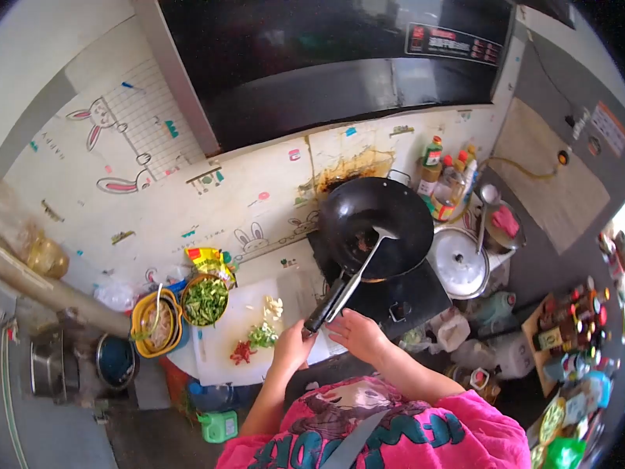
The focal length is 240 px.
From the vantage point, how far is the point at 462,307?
3.726ft

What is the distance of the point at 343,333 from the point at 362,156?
495 mm

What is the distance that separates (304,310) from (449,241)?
587 millimetres

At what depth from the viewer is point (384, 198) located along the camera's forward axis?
0.686 metres

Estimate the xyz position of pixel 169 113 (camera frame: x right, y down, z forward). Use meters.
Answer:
(-0.277, -0.246, 0.373)

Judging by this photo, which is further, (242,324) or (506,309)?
(506,309)

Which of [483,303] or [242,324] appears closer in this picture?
[242,324]

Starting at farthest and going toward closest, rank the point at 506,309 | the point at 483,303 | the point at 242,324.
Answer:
1. the point at 483,303
2. the point at 506,309
3. the point at 242,324

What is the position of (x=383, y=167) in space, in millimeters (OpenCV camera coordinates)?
(238, -224, 755)

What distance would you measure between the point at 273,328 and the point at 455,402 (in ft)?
1.899

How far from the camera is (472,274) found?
735mm

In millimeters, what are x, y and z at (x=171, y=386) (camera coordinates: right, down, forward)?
(-826, 900, 1038)

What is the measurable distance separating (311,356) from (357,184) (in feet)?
1.781

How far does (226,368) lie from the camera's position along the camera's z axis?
648 millimetres

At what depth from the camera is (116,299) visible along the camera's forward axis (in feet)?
2.001

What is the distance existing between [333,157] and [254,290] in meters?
0.505

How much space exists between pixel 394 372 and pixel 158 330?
75.9 centimetres

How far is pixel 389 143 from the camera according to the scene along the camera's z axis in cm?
67.7

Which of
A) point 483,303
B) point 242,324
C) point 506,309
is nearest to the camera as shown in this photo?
point 242,324

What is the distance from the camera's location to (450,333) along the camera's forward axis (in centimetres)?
111.7

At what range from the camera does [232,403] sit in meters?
0.886

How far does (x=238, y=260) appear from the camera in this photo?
2.805ft
